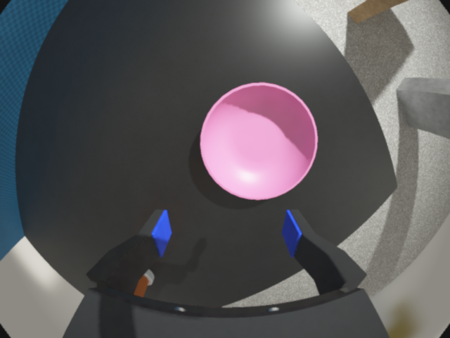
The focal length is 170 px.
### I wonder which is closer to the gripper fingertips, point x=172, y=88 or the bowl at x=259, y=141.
The bowl at x=259, y=141.

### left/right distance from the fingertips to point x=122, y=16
17.2 centimetres to the left.

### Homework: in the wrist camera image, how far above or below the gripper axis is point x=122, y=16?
26.1 centimetres up.

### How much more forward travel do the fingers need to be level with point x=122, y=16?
13.7 centimetres.

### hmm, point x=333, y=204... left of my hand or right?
Right.

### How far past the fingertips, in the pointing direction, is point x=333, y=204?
13.7 centimetres.

